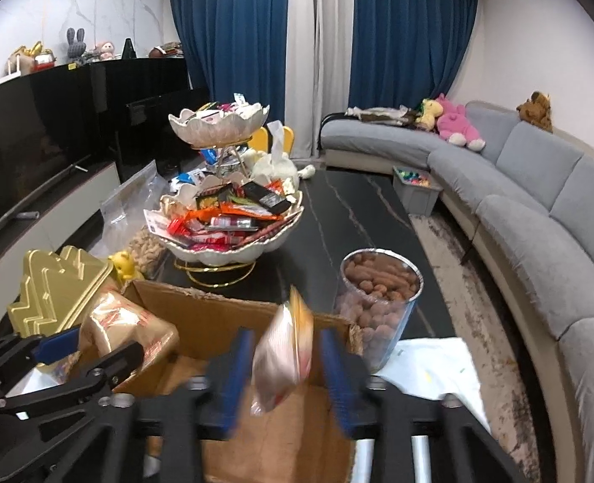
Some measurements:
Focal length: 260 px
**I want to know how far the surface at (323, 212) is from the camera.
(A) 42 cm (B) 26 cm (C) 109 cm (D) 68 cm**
(D) 68 cm

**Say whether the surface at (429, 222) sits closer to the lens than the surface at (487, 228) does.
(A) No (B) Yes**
(A) No

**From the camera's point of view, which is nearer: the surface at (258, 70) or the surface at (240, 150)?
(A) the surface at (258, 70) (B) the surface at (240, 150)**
(B) the surface at (240, 150)

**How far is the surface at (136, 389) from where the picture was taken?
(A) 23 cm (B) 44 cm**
(A) 23 cm

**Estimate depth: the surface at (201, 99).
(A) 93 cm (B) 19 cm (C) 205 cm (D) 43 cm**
(C) 205 cm

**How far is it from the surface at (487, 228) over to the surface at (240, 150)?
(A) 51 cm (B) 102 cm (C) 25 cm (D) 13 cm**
(B) 102 cm

